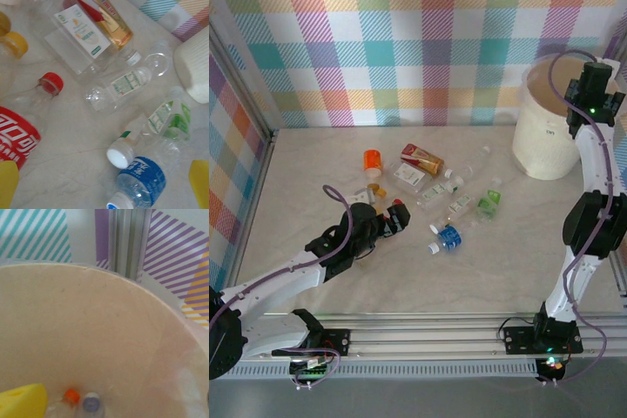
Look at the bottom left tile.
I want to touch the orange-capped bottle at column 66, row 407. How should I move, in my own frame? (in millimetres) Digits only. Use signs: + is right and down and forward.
[-116, 231, 179]
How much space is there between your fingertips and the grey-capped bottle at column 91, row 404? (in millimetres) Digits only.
311
